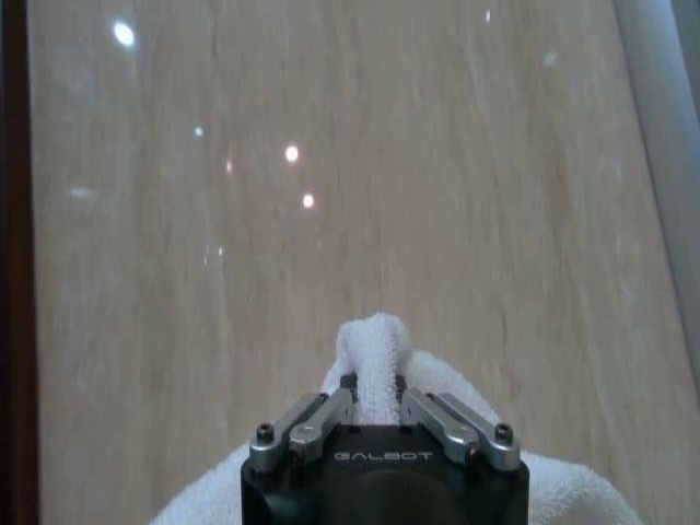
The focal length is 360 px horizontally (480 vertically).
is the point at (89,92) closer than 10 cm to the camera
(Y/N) N
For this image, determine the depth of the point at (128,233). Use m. 0.283 m
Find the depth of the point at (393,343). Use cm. 19.7 cm
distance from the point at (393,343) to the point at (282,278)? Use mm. 120 mm
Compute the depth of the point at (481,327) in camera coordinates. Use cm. 28.4 cm
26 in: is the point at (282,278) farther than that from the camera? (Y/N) N
